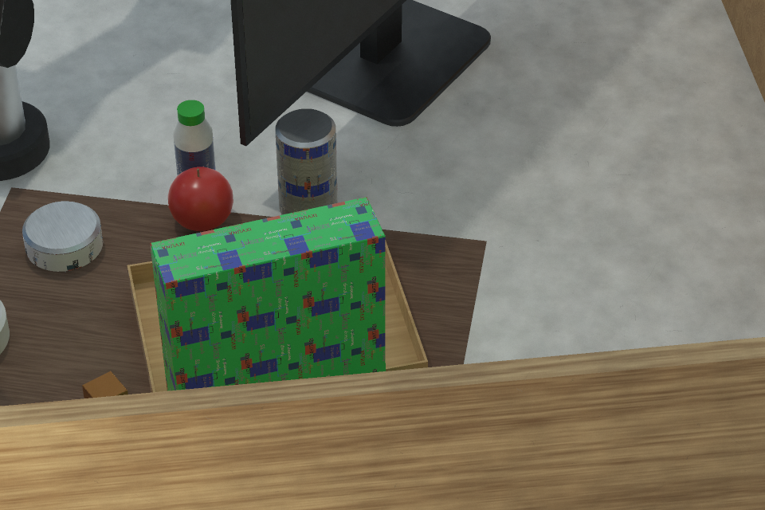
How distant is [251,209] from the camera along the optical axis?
7.079 ft

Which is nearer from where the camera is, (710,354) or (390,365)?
(710,354)

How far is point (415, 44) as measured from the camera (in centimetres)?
236.4

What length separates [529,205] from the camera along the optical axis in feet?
7.096

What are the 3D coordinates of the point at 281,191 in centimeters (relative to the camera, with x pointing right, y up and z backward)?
(-11.2, 7.0, -211.7)

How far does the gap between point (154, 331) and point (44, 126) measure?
1.114ft

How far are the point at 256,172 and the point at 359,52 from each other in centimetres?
24.2

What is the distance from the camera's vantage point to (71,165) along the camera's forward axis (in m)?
2.214

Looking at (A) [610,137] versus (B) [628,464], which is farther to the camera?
(A) [610,137]

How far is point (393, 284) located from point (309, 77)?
280mm

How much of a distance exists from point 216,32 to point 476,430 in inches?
44.43

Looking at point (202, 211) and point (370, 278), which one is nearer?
point (370, 278)

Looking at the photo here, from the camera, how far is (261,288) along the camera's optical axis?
169.2 cm

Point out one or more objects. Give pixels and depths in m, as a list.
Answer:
- bottle [193, 138]: 2.119 m

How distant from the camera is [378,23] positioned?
2274 mm

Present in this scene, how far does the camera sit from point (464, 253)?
210.5 centimetres

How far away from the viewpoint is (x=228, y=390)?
134.4 cm

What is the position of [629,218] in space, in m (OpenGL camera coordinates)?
(0.278, 0.041, -2.146)
